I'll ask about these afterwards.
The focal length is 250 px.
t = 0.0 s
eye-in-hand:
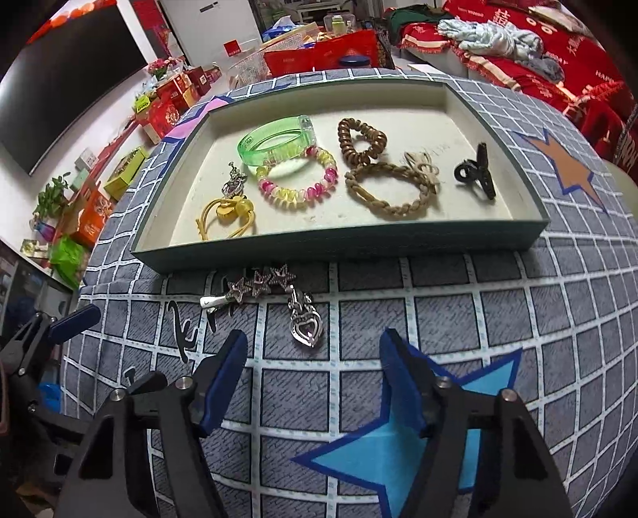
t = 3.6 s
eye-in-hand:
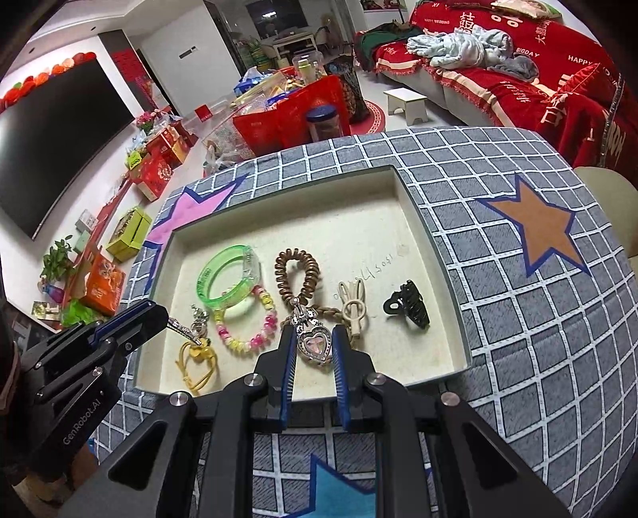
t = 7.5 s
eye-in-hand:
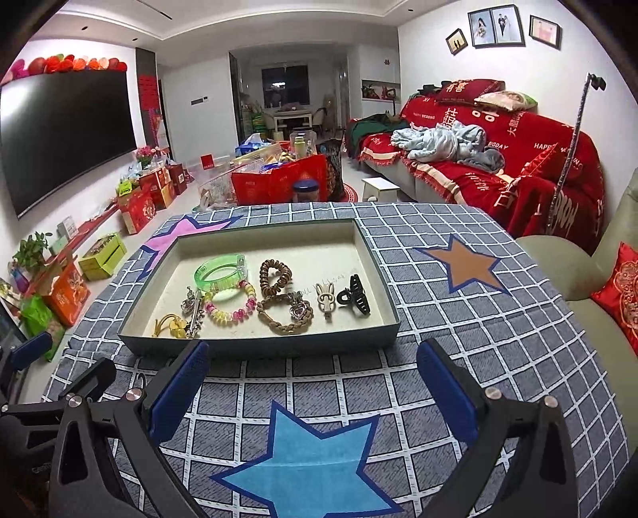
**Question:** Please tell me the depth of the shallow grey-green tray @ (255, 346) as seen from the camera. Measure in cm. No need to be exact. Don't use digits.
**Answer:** twenty centimetres

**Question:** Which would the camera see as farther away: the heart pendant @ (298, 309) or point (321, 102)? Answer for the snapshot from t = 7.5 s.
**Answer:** point (321, 102)

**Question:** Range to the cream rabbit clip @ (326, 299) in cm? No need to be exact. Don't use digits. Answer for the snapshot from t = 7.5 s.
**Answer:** twenty-seven centimetres

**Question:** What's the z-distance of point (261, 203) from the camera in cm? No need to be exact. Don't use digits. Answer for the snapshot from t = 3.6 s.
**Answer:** twenty-seven centimetres

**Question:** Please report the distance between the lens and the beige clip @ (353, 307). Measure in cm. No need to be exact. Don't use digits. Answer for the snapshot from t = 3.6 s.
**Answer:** nineteen centimetres

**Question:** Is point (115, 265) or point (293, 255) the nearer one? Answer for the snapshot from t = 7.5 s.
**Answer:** point (293, 255)

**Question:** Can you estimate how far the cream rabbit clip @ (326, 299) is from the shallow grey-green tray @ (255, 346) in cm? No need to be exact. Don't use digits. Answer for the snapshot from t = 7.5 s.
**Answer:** ten centimetres

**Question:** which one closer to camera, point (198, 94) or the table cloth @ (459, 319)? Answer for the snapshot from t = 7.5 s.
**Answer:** the table cloth @ (459, 319)

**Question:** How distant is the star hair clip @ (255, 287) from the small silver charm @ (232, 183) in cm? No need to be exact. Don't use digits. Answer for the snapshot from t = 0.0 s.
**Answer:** ten centimetres

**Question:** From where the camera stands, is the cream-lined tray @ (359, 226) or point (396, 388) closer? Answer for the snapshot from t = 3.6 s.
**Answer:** point (396, 388)

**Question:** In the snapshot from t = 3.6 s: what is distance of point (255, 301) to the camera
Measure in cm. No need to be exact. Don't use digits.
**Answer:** twenty-three centimetres

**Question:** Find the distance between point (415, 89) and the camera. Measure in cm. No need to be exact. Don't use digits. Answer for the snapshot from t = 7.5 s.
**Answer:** two hundred thirty-four centimetres

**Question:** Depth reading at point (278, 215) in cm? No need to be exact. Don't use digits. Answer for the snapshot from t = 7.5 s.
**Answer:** forty-eight centimetres

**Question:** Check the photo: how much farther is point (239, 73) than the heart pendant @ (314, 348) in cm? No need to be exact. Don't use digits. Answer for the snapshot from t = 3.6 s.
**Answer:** three hundred six centimetres

